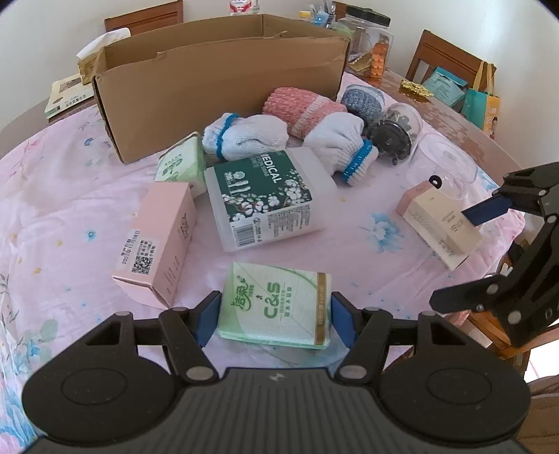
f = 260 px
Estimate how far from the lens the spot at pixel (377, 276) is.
17.9cm
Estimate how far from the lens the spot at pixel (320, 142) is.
21.3cm
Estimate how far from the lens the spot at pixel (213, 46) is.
18.5cm
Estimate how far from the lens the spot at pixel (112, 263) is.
17.0cm
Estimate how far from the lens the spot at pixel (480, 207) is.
17.4cm
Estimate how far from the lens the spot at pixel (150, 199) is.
15.8cm
